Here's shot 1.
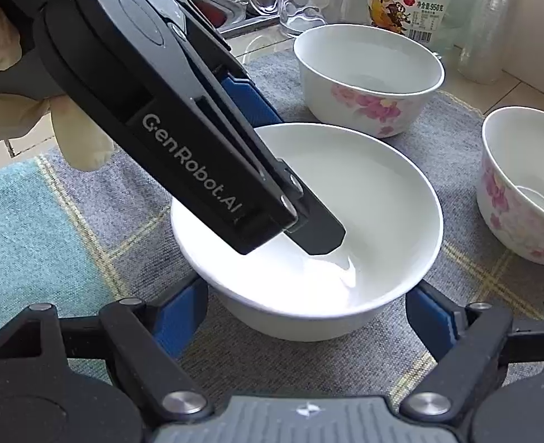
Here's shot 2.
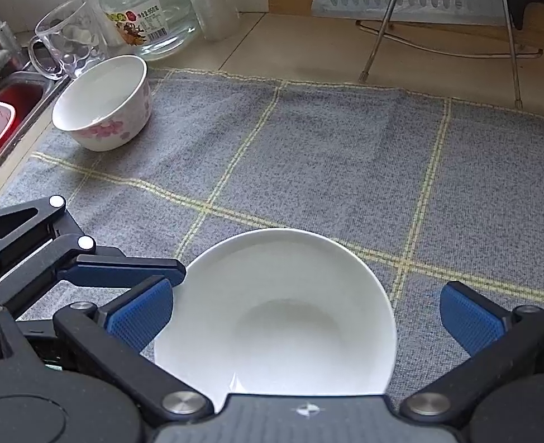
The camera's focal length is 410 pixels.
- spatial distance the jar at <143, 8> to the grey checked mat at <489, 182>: 39 centimetres
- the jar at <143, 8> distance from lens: 41 centimetres
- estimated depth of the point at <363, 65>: 37 centimetres
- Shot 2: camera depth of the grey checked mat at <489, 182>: 27 centimetres
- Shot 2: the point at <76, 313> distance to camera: 9 centimetres
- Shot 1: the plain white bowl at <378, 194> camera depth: 18 centimetres
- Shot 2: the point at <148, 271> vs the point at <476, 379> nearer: The point at <476, 379>
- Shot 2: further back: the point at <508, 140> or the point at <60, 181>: The point at <60, 181>
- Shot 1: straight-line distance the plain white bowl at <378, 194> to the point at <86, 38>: 14 centimetres
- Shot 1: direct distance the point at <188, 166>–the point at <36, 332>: 5 centimetres
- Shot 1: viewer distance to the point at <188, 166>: 9 centimetres
